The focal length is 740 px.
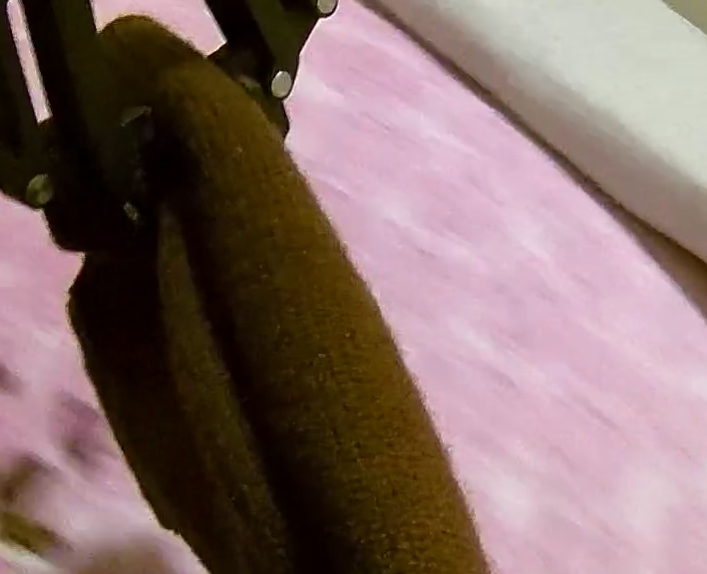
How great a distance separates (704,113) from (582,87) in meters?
0.220

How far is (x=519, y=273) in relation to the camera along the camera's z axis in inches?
28.16

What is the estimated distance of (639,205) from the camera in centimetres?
82.9

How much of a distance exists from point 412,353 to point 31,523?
1.074ft

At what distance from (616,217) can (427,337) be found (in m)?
0.365

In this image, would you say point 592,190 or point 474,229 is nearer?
point 474,229

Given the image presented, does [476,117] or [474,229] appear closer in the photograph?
[474,229]

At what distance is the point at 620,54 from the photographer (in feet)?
3.011

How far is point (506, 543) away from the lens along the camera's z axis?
51.1 cm

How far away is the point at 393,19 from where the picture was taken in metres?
0.926

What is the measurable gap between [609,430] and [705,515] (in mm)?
127

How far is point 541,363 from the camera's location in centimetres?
65.0

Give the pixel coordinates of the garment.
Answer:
(329,410)

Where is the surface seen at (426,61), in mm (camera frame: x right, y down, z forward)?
(84, -286, 895)

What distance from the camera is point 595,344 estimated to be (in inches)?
27.32

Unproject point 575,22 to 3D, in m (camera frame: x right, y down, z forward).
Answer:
(0.281, -0.367, 0.918)

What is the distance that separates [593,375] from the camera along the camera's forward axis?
2.183ft
